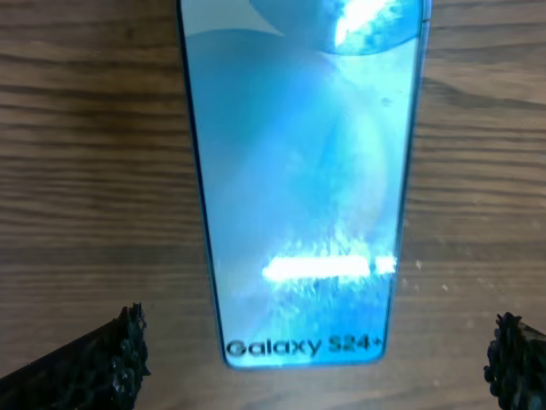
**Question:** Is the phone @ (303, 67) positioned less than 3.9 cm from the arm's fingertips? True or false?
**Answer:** false

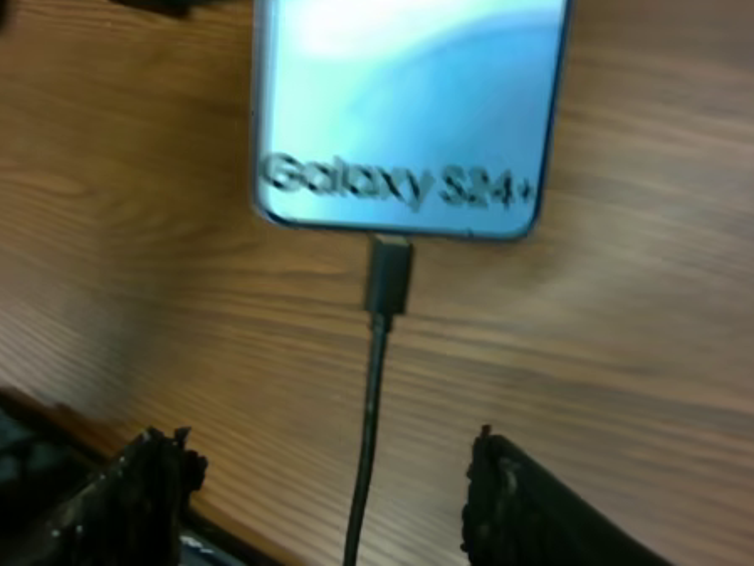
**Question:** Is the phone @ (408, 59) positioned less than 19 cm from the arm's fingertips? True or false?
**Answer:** true

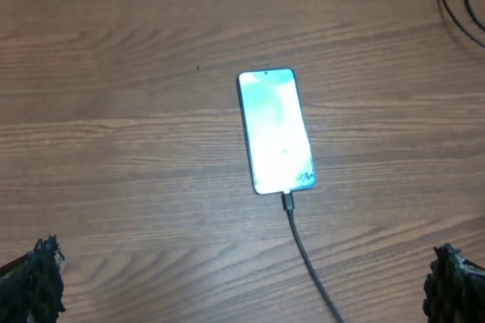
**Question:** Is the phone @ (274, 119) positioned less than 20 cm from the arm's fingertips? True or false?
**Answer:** false

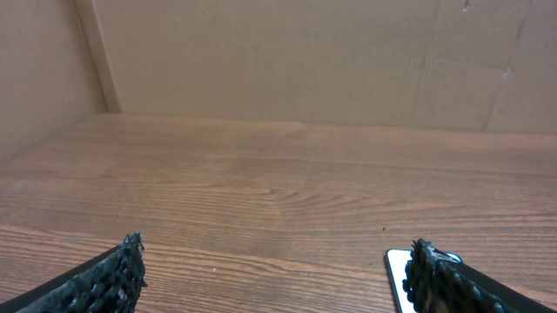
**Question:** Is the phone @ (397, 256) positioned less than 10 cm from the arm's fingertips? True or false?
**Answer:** false

